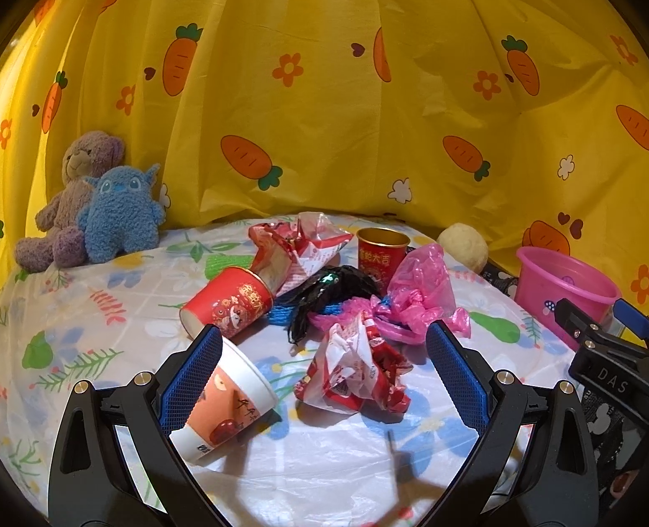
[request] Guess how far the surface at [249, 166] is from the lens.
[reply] approximately 0.546 metres
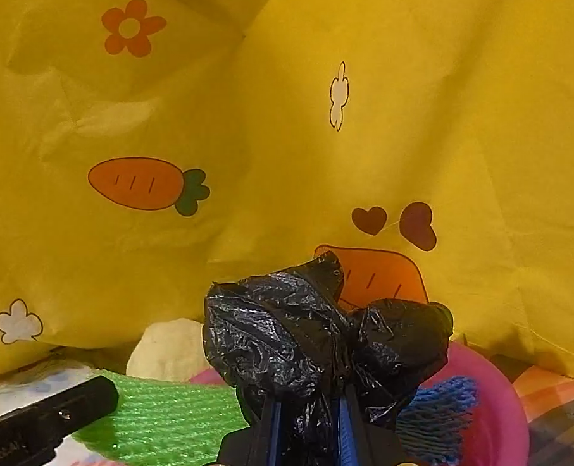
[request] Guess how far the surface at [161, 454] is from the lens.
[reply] approximately 0.139 metres
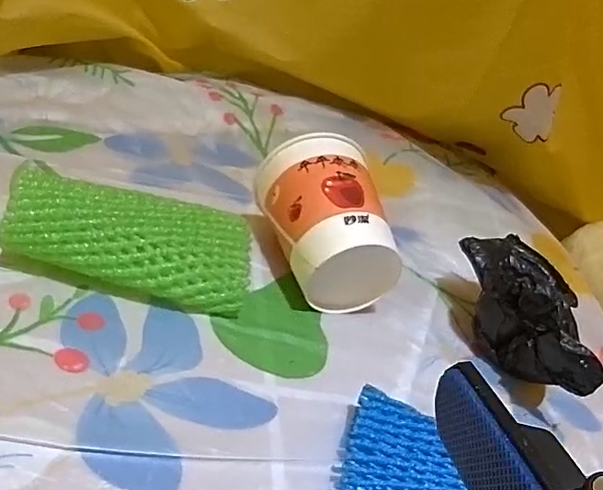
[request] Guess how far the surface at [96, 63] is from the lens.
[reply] approximately 0.408 metres
